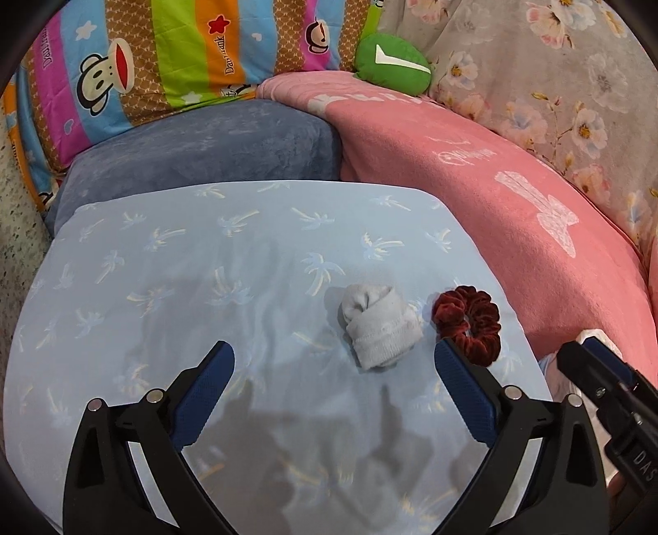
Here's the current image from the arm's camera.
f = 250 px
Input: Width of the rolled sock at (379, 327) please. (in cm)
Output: 5.5
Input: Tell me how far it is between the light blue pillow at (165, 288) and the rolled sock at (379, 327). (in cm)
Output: 20.1
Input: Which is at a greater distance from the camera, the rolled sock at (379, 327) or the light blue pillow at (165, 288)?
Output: light blue pillow
